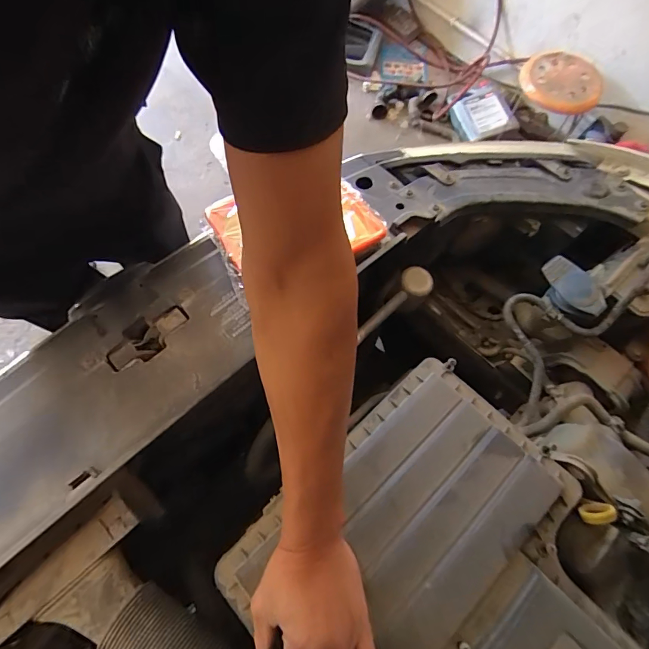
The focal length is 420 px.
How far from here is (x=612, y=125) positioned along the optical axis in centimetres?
136.8

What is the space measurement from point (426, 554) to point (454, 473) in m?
0.083

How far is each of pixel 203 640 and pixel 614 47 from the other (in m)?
1.835

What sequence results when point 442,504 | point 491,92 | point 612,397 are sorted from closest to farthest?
point 442,504
point 612,397
point 491,92

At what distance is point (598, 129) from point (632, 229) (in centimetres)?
106.9

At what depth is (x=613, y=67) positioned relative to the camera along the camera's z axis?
1.334m

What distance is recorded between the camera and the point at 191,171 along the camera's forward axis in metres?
1.512

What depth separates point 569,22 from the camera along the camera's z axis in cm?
133.8

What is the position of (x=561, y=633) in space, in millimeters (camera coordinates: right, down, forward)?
(214, 278, 375)

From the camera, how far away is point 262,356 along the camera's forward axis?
326 millimetres

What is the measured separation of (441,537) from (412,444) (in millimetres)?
94

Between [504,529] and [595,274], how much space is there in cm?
40.3

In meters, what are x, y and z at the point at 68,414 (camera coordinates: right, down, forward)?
(-0.317, 0.112, 0.517)

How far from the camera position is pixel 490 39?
1.536 m

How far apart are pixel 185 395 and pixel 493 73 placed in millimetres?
1703

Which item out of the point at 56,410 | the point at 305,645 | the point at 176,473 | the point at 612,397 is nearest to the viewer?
the point at 305,645

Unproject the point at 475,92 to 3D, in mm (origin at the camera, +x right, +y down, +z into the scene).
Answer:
(569, -872, 1566)

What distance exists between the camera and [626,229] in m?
0.610

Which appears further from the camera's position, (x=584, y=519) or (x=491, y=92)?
(x=491, y=92)

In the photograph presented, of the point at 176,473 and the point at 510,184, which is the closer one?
the point at 510,184

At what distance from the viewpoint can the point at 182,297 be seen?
0.591 meters

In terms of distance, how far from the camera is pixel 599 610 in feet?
1.311

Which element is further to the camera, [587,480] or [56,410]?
[56,410]
